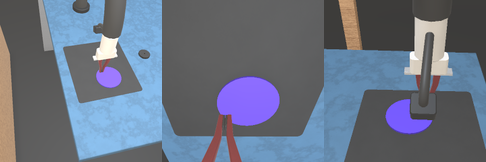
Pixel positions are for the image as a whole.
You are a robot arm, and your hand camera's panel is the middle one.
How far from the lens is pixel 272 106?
7.06 inches

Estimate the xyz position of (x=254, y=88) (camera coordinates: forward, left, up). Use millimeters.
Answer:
(158, -15, -10)

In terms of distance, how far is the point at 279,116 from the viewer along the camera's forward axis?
0.198 metres

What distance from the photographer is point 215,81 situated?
14.9 cm

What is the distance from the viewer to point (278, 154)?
26.1cm

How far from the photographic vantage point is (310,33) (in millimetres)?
132

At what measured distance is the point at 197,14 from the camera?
0.105 m

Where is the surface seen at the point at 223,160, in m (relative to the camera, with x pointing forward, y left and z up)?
(0.262, 0.052, -0.199)

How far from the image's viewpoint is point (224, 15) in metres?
0.109

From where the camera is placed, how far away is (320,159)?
0.926 feet

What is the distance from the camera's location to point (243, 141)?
9.01 inches
